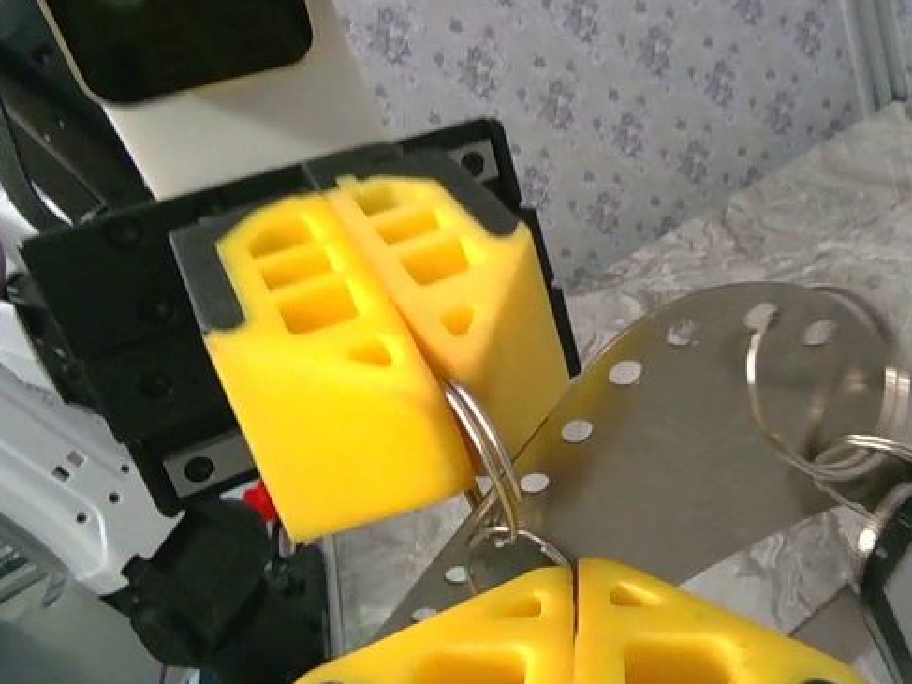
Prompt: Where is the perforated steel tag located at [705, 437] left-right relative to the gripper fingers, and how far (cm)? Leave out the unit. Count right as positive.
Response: 2.2

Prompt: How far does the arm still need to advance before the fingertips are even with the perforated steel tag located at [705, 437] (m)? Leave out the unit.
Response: 0.033

